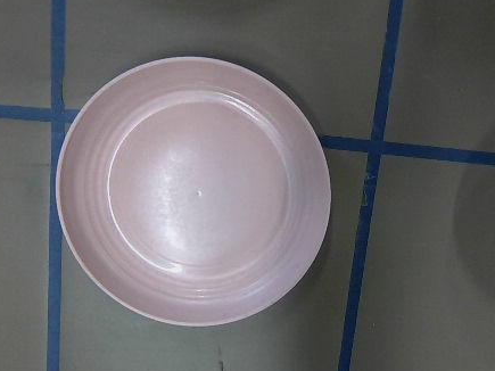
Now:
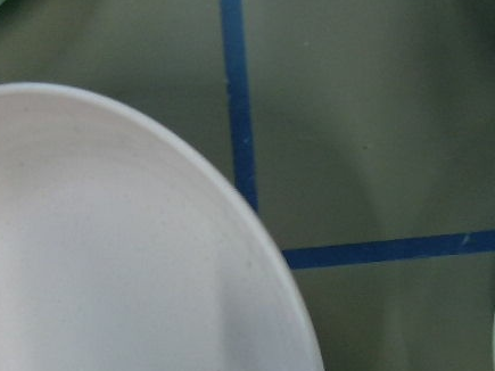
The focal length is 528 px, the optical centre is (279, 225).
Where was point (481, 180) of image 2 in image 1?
out of view
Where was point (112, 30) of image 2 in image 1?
out of view
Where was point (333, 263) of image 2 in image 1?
[424, 156]
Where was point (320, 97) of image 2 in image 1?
[442, 53]
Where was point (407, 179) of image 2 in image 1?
[480, 114]
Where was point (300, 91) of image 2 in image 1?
[431, 46]
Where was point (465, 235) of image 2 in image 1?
out of view
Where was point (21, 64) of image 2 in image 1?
out of view
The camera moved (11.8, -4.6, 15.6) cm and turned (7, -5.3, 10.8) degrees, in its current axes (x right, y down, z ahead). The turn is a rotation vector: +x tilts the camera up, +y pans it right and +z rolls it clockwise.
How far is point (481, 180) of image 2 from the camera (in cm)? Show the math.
In image 1: out of view, so can't triangulate
Depth ≈ 24.5 cm
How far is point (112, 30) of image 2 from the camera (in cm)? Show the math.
In image 1: out of view, so can't triangulate
Depth ≈ 24.2 cm
